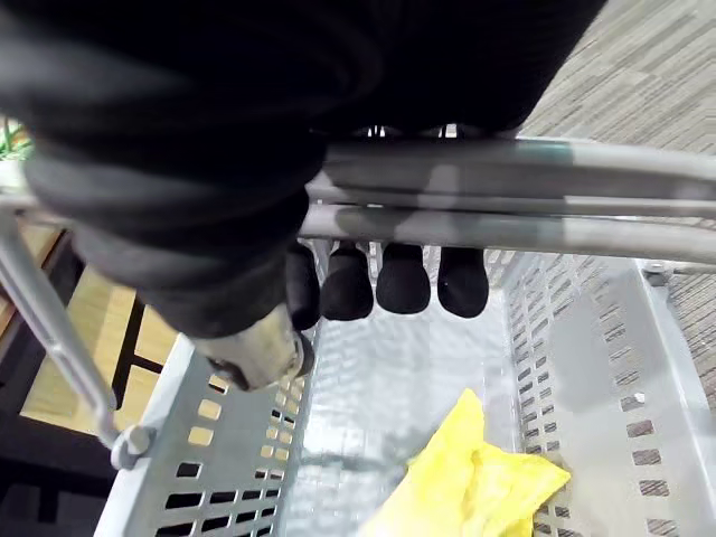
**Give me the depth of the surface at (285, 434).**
I'd say 28.6 cm.

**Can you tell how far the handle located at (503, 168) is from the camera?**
8.3 cm.

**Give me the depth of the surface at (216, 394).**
I'd say 19.5 cm.

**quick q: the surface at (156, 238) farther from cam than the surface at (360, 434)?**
nope

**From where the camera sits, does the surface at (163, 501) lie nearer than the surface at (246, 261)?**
nope

